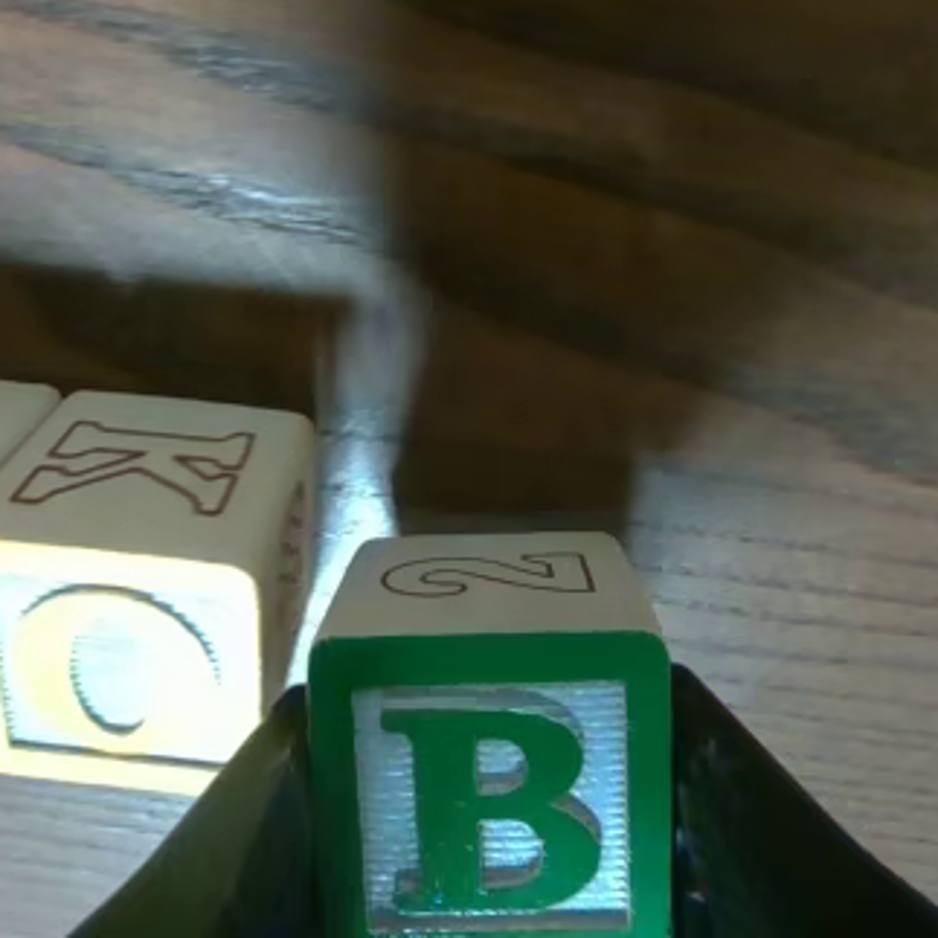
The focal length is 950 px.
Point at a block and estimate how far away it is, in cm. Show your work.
Location: (486, 660)
Edges: (312, 736), (669, 736)
Apparent size = 669 - 312 = 357 px
Actual size ≈ 3.1 cm
Depth = focal length × actual size / apparent size = 950 × 3.1 / 357 = 8.2 cm
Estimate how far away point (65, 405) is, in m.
0.105
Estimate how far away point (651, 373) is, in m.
0.107
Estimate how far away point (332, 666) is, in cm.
8.0
